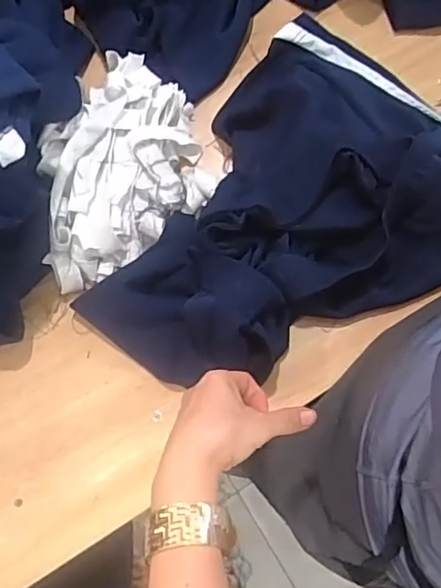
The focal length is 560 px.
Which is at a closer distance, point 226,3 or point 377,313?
point 377,313

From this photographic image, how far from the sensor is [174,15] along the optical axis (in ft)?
2.11

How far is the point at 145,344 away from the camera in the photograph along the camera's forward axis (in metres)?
0.56

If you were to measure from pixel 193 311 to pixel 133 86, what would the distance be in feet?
0.84

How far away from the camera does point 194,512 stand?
1.090ft

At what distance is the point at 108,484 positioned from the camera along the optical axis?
55.1cm

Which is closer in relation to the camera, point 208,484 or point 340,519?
point 208,484

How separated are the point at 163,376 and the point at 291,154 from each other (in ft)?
0.84

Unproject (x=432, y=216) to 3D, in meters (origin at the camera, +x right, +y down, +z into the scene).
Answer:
(0.211, -0.077, 0.549)

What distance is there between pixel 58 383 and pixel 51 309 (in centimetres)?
7.8

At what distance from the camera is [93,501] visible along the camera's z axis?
1.791 feet

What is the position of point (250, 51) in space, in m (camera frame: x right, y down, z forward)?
(0.035, -0.281, 0.644)

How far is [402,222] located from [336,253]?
0.07 meters

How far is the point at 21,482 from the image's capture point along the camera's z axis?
21.97 inches

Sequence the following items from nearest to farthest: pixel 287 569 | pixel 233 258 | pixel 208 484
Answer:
pixel 208 484 → pixel 233 258 → pixel 287 569

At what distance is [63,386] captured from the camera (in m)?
0.58

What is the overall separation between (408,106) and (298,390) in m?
0.33

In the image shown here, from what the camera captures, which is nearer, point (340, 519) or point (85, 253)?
point (340, 519)

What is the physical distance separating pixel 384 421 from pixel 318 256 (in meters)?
0.18

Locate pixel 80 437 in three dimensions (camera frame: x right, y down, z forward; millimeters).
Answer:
(-138, 143, 564)

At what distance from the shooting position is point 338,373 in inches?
21.85

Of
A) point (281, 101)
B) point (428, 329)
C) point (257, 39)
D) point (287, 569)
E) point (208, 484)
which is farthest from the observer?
point (287, 569)

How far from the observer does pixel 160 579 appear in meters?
0.31
